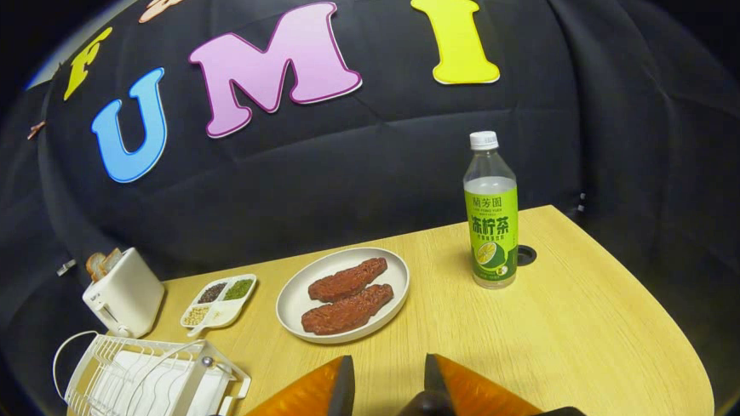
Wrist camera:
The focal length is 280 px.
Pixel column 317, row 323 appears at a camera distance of 32.3 centimeters.
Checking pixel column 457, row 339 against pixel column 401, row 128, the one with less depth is pixel column 457, row 339.
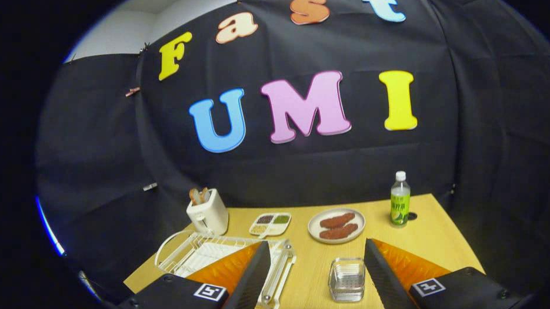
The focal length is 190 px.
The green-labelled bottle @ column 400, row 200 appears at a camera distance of 45.9 centimeters.
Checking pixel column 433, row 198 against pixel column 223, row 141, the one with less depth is pixel column 433, row 198.
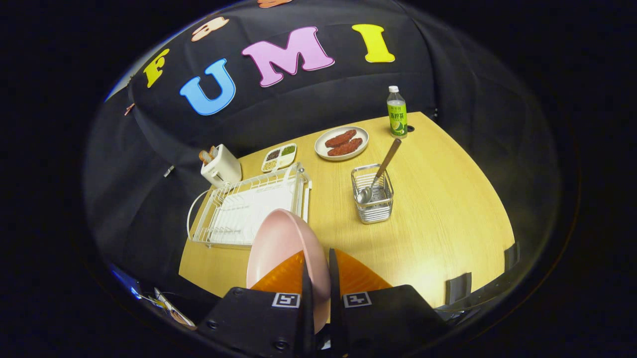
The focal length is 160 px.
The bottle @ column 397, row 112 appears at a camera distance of 42.6 centimeters.
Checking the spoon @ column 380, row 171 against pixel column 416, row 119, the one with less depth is the spoon @ column 380, row 171.
